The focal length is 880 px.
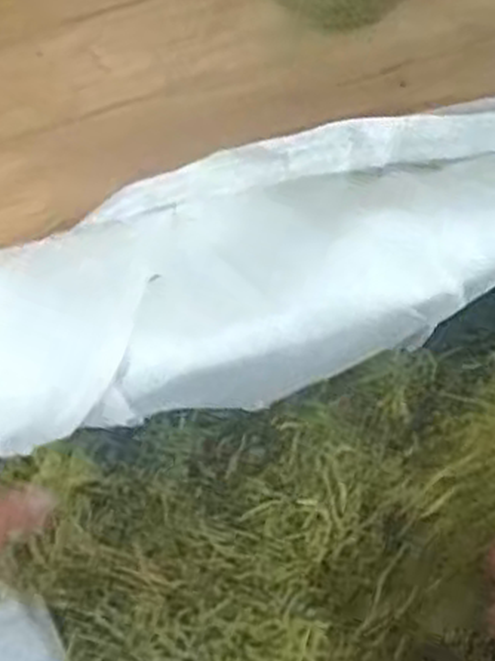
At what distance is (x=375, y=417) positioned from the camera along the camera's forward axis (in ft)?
1.667

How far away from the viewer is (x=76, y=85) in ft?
1.555

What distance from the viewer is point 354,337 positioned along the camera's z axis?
1.294 ft

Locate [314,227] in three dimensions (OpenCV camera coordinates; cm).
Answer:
(3.1, -4.7, 40.3)

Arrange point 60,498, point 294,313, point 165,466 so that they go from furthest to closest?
point 165,466
point 60,498
point 294,313

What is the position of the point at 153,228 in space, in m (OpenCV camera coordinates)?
(-0.044, -0.047, 0.409)

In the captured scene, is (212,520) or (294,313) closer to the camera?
(294,313)

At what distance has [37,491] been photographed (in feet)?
1.414

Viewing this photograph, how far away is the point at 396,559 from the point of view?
45.3cm

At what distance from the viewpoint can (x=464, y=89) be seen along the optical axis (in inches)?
18.96

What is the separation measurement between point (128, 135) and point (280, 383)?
17.0 centimetres

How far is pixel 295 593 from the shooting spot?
45.9cm

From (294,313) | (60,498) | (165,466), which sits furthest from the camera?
(165,466)

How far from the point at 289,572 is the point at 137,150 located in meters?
0.236

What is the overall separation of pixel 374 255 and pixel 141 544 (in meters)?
0.200

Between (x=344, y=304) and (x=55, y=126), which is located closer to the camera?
(x=344, y=304)

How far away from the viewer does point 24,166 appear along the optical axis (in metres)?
0.459

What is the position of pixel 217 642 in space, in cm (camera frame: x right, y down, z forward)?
(-1.5, 15.3, 44.6)

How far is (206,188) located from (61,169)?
0.091m

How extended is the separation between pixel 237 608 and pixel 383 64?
0.975 feet

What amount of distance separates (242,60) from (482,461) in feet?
0.827

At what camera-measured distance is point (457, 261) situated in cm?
39.3
